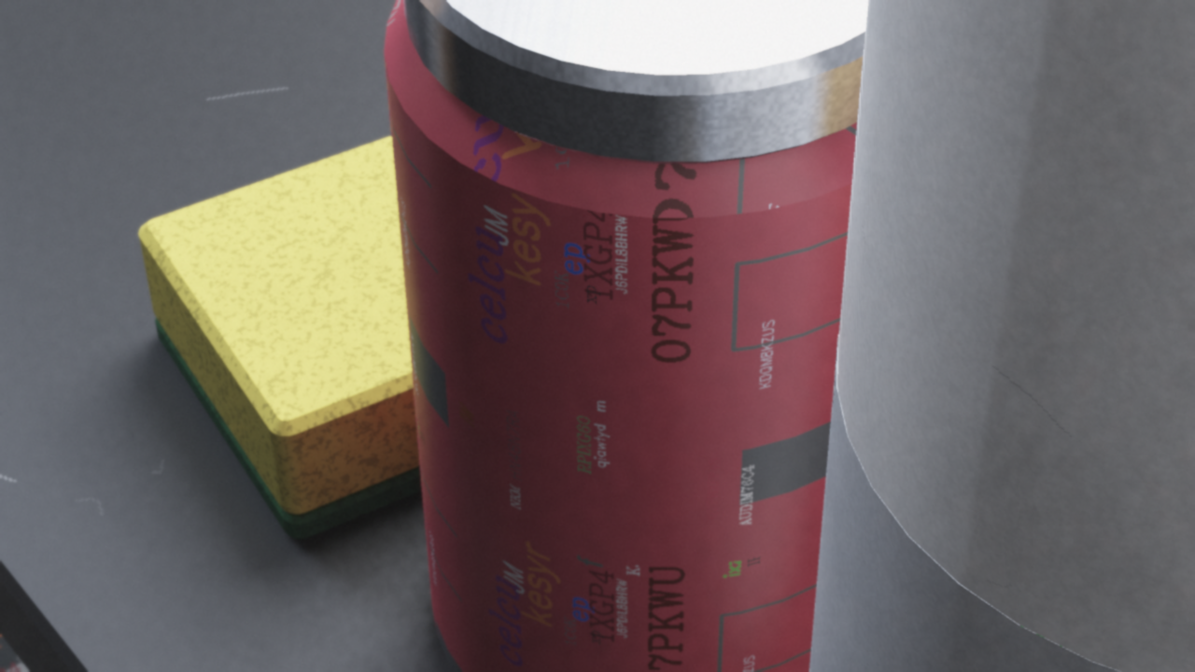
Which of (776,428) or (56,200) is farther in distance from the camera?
(56,200)

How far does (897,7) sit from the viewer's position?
203mm

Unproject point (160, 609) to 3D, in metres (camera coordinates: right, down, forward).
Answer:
(-0.082, 0.052, 0.429)

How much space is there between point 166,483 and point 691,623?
13.5cm

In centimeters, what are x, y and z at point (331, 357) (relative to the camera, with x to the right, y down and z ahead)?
(-5.1, 0.4, 43.5)

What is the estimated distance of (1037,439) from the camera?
0.207 metres

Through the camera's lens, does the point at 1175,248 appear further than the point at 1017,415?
No

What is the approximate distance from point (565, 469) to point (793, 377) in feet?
0.126

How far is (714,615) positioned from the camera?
36.6 cm

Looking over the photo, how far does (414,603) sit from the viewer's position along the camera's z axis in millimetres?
430

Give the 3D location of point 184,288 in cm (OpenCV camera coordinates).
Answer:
(-8.2, -0.9, 45.1)

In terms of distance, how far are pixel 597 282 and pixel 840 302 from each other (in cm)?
3.7

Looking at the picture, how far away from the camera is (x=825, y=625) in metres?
0.266

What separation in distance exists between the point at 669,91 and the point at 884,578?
0.280 feet

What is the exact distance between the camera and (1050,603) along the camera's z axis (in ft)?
0.715

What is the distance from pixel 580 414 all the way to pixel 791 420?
0.032 meters

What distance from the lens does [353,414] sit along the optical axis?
16.83 inches

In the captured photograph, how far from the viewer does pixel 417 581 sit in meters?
0.434

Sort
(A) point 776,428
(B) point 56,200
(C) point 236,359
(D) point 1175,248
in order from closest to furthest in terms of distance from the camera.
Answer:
(D) point 1175,248 < (A) point 776,428 < (C) point 236,359 < (B) point 56,200

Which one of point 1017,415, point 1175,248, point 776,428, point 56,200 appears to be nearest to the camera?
point 1175,248

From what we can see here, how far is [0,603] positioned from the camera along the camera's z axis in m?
0.447

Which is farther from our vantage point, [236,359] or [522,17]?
[236,359]

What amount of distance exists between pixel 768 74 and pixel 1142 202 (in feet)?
0.398
